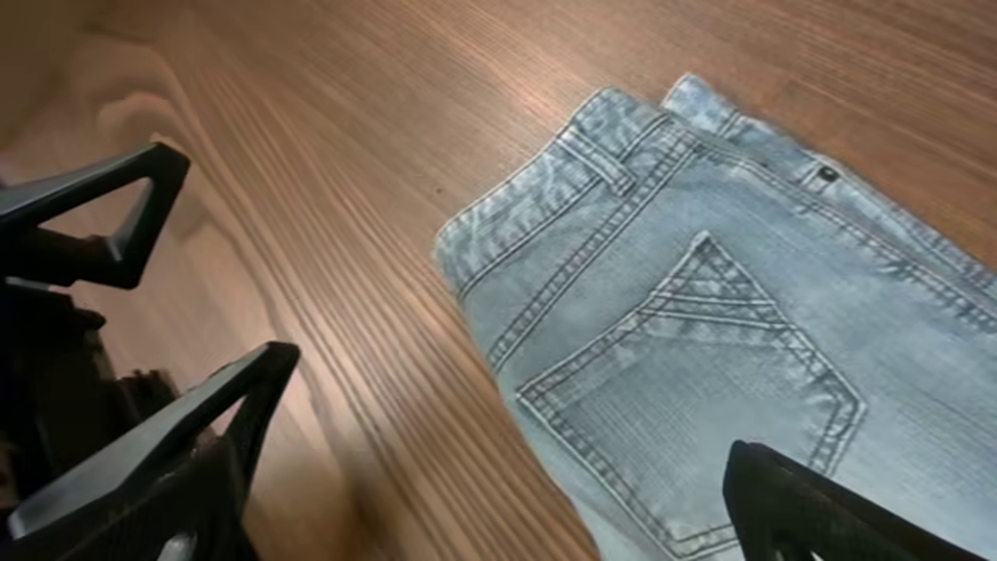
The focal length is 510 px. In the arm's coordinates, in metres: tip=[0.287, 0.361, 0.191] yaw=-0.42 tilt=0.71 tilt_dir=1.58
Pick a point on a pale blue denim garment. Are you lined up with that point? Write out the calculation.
Pale blue denim garment: pixel (711, 298)
Going straight down, the gripper lands at: (612, 414)
Error right in the picture ≈ 0.051 m
Error up in the picture ≈ 0.057 m
Picture right, in the arm's axes = (cos(yaw), sin(yaw)) = (cos(-0.42), sin(-0.42)) = (0.913, -0.408)
Picture up, in the arm's axes = (-sin(yaw), cos(yaw)) = (0.408, 0.913)
Move = error right × picture right + error up × picture up = 0.051 × (0.913, -0.408) + 0.057 × (0.408, 0.913) = (0.070, 0.031) m
Target = tip + move = (0.287, 0.361) + (0.070, 0.031) = (0.357, 0.392) m
Length of the move = √(0.070² + 0.031²) = 0.077 m
Lined up (within 0.02 m)? 0.077 ≥ 0.02, so no
